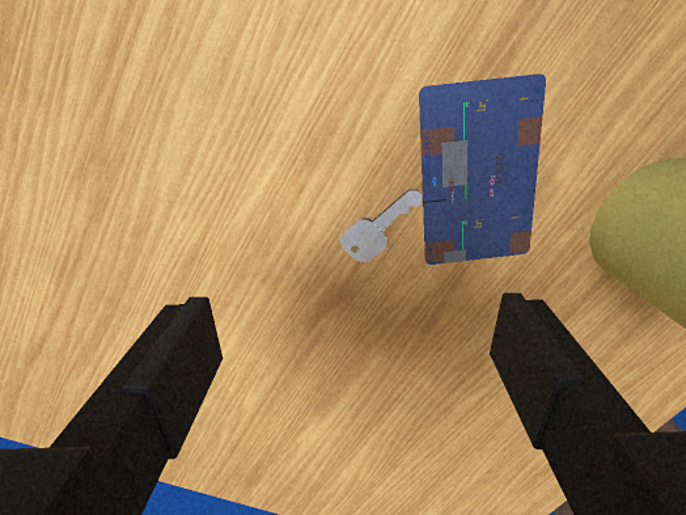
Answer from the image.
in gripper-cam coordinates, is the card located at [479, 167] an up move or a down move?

Up.

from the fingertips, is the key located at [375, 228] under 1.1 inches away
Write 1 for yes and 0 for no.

0

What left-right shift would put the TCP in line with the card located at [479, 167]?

Right 2.2 inches.

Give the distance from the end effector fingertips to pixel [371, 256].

Approximately 2.8 inches.

